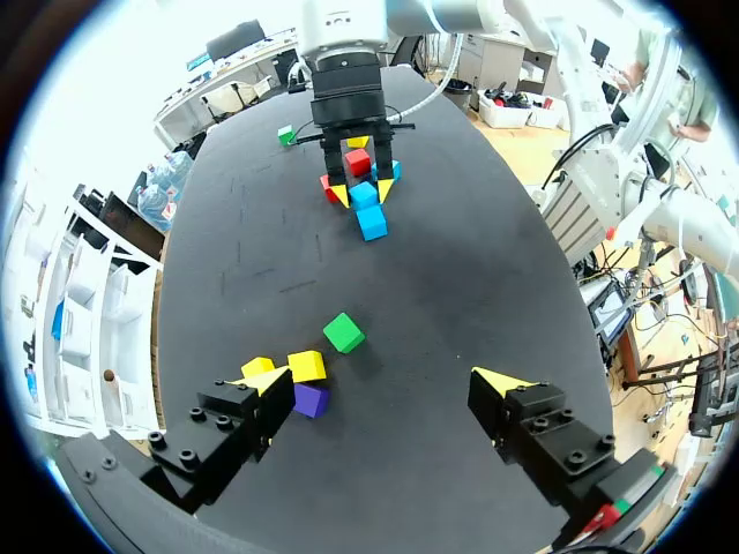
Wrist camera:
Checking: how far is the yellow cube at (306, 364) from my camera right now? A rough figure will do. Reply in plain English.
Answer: Depth: 0.24 m.
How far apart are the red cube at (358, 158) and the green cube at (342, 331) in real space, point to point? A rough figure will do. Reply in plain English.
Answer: That's roughly 0.25 m.
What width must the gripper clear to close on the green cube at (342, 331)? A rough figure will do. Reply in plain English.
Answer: Roughly 0.04 m.
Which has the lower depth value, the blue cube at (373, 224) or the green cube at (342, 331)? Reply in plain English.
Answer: Closer: the green cube
